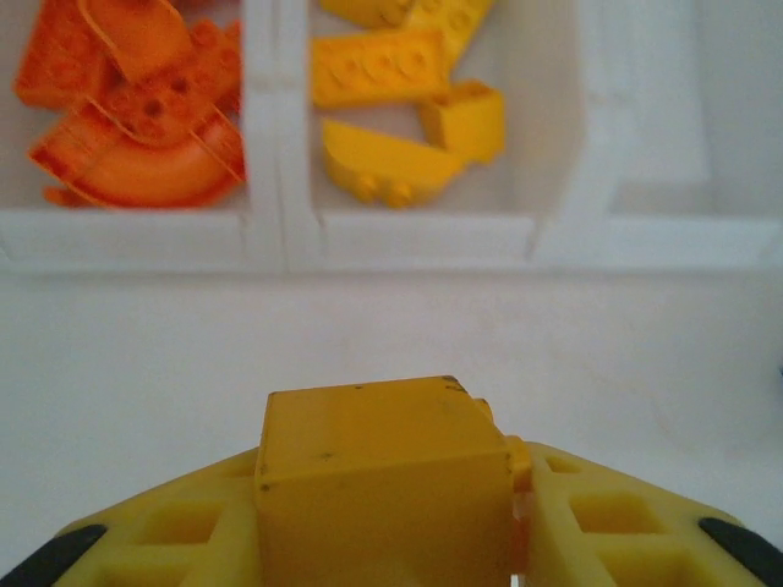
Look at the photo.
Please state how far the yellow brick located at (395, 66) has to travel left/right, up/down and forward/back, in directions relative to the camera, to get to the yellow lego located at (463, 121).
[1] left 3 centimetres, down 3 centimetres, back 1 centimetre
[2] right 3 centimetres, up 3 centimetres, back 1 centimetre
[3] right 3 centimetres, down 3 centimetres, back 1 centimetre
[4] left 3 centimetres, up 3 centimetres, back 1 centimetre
3

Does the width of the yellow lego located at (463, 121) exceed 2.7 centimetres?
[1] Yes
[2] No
1

